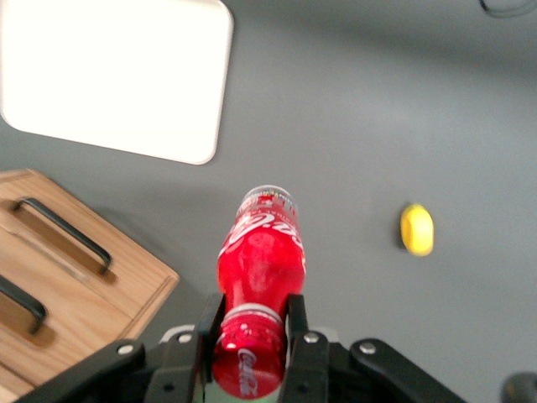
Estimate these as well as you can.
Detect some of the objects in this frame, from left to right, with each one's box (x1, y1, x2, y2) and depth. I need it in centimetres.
1. wooden drawer cabinet: [0, 170, 179, 403], 48.7 cm
2. white rectangular tray: [0, 0, 232, 164], 54.7 cm
3. yellow oval object: [400, 204, 434, 256], 55.7 cm

